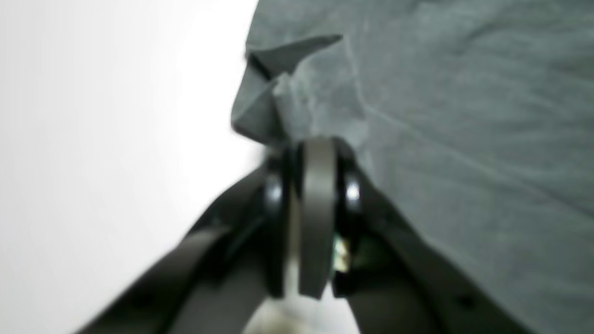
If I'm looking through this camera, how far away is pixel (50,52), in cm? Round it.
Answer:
19 centimetres.
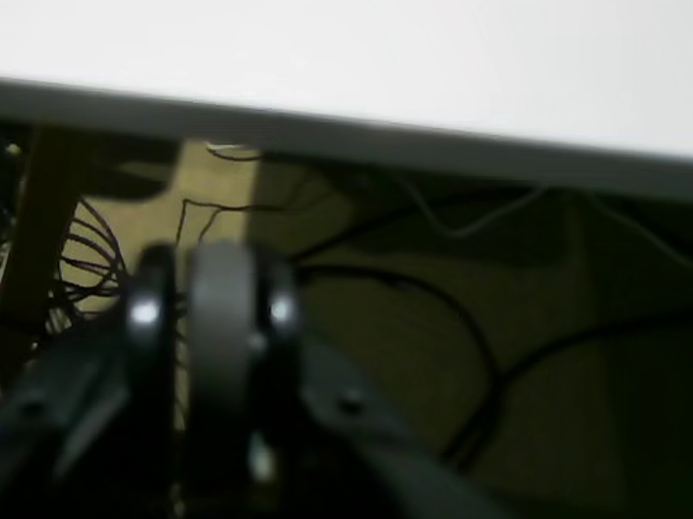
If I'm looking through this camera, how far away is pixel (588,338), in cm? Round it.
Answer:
107 centimetres.
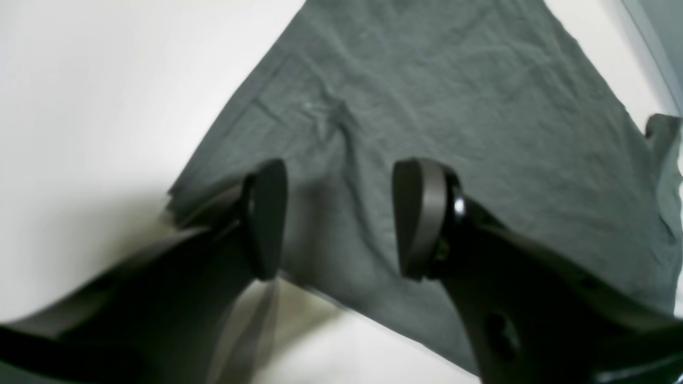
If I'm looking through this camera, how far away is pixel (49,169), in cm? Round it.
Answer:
14 centimetres.
